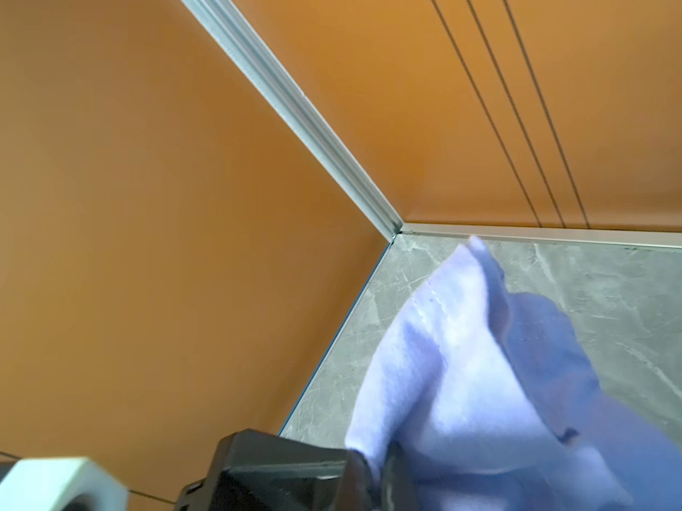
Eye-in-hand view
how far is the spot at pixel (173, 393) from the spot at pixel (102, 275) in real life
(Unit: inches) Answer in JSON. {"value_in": 8.0}
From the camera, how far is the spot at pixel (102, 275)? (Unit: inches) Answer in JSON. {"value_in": 21.7}
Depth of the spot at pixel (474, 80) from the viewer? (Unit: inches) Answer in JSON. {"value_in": 17.0}
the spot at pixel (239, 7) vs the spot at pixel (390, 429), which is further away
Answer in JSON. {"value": "spot at pixel (239, 7)"}
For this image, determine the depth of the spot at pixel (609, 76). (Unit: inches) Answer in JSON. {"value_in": 13.3}
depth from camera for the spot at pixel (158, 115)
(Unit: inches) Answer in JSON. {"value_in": 22.5}
